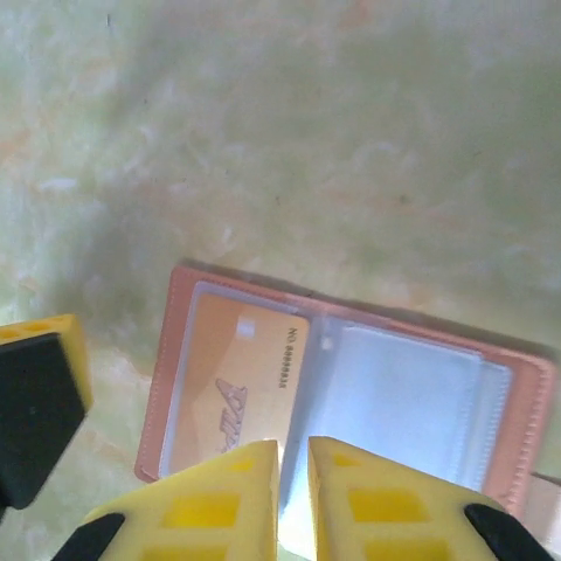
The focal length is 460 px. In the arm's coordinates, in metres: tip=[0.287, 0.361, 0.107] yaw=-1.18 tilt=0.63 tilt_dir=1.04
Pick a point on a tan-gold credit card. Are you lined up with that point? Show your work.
Tan-gold credit card: at (246, 353)
Spot straight below the gripper: (385, 384)
Offset right in the image ≈ -0.060 m
Offset up in the image ≈ 0.011 m
Image right, in the arm's axes = (cos(yaw), sin(yaw)) = (cos(-1.18), sin(-1.18)) = (0.381, -0.925)
Image up, in the arm's axes = (-sin(yaw), cos(yaw)) = (0.925, 0.381)
Move = offset right * image right + offset up * image up = -0.060 * (0.381, -0.925) + 0.011 * (0.925, 0.381) = (-0.013, 0.060) m
Goal = tip + move = (0.287, 0.361) + (-0.013, 0.060) = (0.274, 0.421) m
Distance to move = sqrt((-0.013)^2 + 0.060^2) = 0.061 m
Lined up (within 0.02 m)? 0.061 >= 0.02, so no
